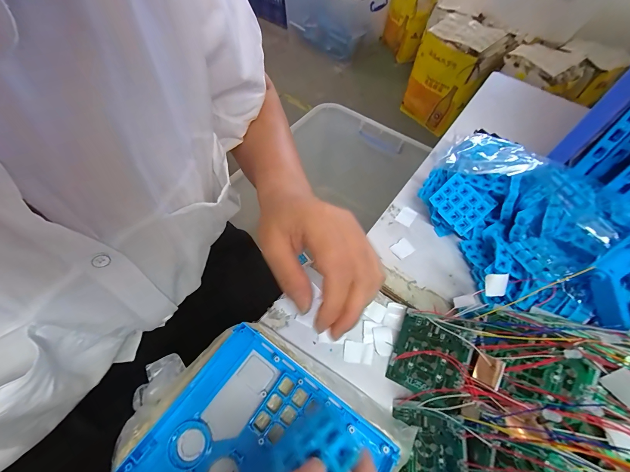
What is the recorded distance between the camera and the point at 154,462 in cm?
20.9

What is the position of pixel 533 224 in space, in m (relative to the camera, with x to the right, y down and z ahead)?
(0.249, -0.013, 0.323)

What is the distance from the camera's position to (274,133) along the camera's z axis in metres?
0.334

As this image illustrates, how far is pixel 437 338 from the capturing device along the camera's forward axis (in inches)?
10.56

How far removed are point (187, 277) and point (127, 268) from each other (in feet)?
0.199

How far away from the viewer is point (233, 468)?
8.49 inches

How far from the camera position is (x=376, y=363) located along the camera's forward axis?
0.290 metres

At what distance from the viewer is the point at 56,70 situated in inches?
5.97

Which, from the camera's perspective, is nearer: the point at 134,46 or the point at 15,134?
the point at 15,134

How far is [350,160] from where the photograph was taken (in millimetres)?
1209

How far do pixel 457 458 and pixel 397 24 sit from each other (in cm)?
223.6

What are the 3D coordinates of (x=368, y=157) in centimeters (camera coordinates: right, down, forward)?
(22.0, -32.2, 116.0)

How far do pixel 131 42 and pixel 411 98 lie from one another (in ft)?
5.469

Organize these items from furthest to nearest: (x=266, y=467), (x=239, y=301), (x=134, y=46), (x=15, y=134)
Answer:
1. (x=239, y=301)
2. (x=266, y=467)
3. (x=134, y=46)
4. (x=15, y=134)

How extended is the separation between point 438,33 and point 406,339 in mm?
1527

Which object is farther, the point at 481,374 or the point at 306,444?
the point at 481,374

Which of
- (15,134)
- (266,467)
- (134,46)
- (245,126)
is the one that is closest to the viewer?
(15,134)

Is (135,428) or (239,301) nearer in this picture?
(135,428)

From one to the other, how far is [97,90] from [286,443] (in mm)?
255

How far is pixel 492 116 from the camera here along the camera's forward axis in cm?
60.3

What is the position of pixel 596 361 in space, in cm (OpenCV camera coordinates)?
(20.3, 9.0, 20.4)

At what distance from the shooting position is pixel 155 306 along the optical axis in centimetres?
24.4

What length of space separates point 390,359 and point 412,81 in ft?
5.414
